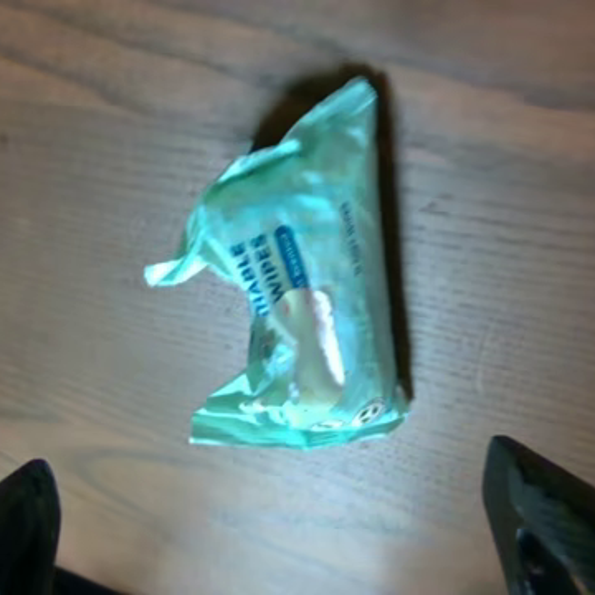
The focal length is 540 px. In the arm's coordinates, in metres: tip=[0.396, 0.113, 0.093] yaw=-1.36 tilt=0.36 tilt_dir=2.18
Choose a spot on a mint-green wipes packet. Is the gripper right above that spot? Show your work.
Mint-green wipes packet: pixel (283, 225)
Where the gripper would land: (336, 294)
Error right in the picture ≈ -0.015 m
Error up in the picture ≈ 0.020 m
Picture right, in the arm's axes = (cos(yaw), sin(yaw)) = (cos(-1.36), sin(-1.36)) = (0.209, -0.978)
Picture up, in the arm's axes = (-sin(yaw), cos(yaw)) = (0.978, 0.209)
Move = error right · picture right + error up · picture up = -0.015 · (0.209, -0.978) + 0.020 · (0.978, 0.209) = (0.016, 0.019) m
New position = tip + move = (0.396, 0.113) + (0.016, 0.019) = (0.412, 0.132) m
Distance to move = √(0.016² + 0.019²) = 0.025 m
Lined up (within 0.02 m)? 0.025 ≥ 0.02, so no
